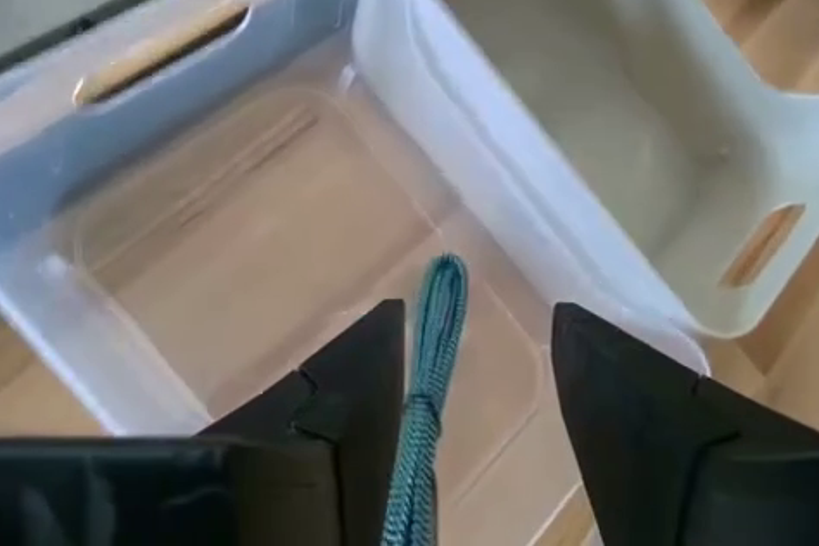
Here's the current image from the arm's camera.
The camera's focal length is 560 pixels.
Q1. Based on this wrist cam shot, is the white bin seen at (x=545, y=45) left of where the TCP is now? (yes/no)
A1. No.

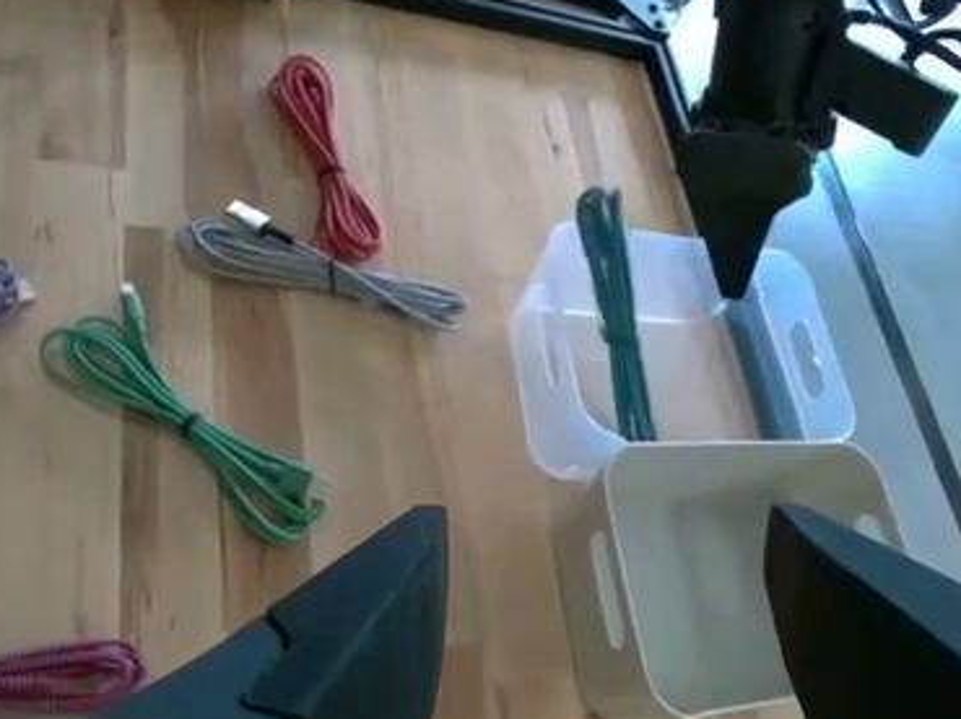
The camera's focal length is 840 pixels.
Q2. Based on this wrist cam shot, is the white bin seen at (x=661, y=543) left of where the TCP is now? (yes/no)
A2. No.

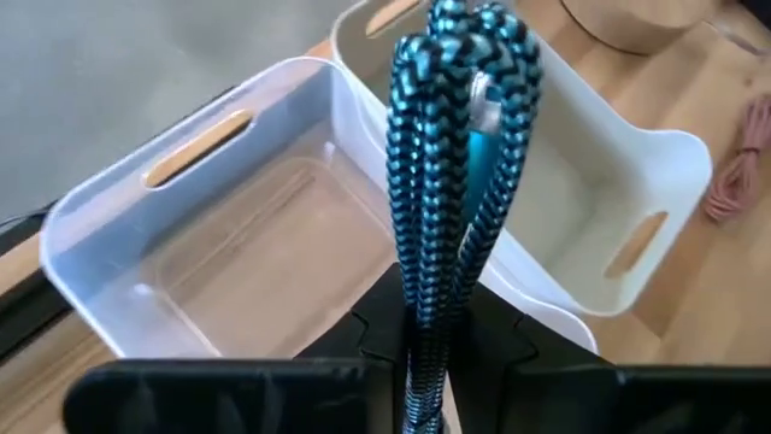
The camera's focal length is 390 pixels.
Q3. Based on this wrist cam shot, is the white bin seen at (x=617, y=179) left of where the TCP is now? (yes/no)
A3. No.

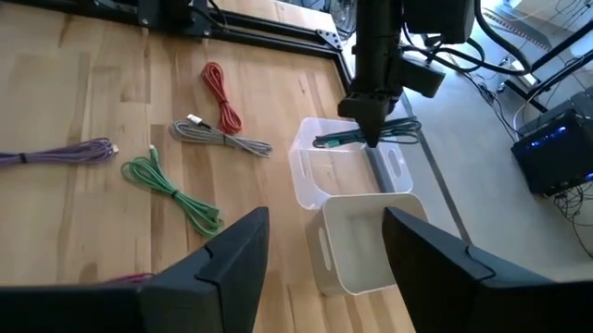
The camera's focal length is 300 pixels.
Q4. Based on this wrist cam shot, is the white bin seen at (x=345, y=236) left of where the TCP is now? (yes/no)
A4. No.

